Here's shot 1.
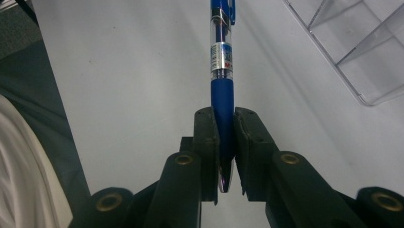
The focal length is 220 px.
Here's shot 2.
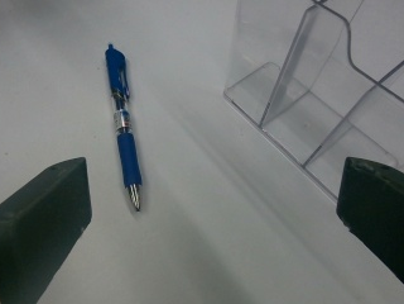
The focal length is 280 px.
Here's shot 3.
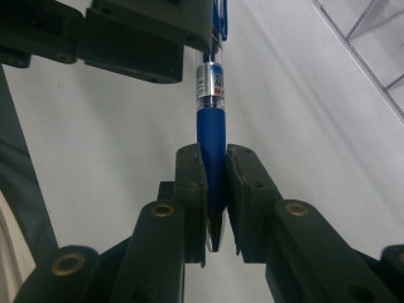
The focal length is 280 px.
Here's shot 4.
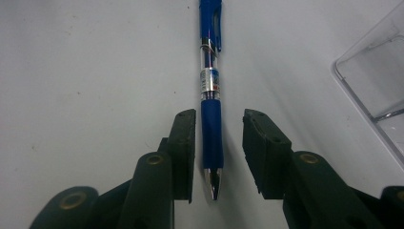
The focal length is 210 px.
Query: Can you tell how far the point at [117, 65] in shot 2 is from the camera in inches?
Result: It's roughly 8.7 in from the lens.
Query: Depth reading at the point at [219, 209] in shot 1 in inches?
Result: 6.7 in.
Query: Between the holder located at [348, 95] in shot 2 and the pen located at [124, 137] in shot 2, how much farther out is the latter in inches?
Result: Roughly 2.4 in farther from the camera.
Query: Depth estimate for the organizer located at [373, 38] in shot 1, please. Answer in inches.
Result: Around 7.2 in.
